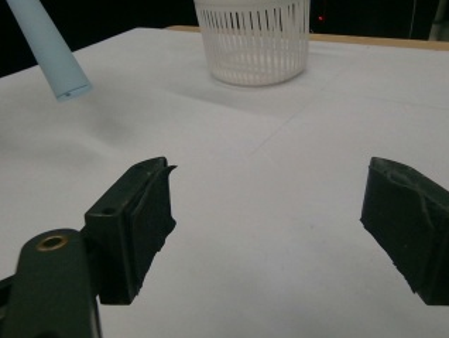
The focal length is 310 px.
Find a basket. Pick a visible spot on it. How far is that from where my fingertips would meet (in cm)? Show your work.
Where the fingertips would meet: pixel (266, 187), depth ≈ 11.2 cm
Basket: pixel (254, 30), depth ≈ 30.4 cm
Forward = object depth - fingertip depth = 30.4 - 11.2 = 19.2 cm
Right of the fingertips ≈ 0.4 cm
Down from the fingertips ≈ -14.4 cm
Total distance = sqrt(forward^2 + right^2 + down^2) = sqrt(19.2^2 + 0.4^2 + (-14.4)^2) = 24.0 cm
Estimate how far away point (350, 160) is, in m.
0.227
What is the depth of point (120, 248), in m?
0.068
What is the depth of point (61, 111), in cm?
36.7
